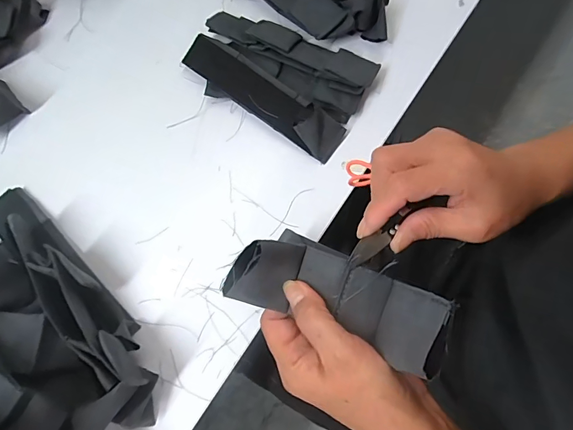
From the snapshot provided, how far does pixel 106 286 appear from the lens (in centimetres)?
40.8

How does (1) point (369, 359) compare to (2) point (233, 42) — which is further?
(2) point (233, 42)

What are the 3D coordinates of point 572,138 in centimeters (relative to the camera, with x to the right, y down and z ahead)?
(20.1, -5.4, 27.3)

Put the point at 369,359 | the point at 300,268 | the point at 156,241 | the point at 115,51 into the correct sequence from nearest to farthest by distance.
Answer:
1. the point at 369,359
2. the point at 300,268
3. the point at 156,241
4. the point at 115,51

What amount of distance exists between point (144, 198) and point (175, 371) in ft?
0.58

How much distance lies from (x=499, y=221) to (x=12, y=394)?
0.35 m

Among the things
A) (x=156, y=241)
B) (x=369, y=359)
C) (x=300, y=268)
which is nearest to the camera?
(x=369, y=359)

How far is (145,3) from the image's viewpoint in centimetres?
48.5

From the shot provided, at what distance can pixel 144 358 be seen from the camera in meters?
0.39

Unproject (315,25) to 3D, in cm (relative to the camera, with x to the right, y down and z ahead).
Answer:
(3.2, -21.1, 43.3)

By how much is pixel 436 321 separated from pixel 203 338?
0.26 meters

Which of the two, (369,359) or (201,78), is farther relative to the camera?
(201,78)

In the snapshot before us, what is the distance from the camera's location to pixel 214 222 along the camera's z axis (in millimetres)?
421

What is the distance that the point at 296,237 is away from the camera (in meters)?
0.30

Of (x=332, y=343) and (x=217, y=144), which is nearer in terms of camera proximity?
(x=332, y=343)

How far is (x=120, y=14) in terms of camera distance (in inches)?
18.99

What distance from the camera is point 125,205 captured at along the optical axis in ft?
1.40

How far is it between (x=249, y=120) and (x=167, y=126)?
0.09 meters

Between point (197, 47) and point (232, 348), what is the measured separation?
32.8 centimetres

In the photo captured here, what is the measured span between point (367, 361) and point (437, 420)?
59 millimetres

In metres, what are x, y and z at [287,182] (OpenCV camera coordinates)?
(0.001, -0.036, 0.430)

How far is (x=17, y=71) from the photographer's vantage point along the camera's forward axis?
461 millimetres

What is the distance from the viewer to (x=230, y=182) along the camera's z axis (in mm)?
428
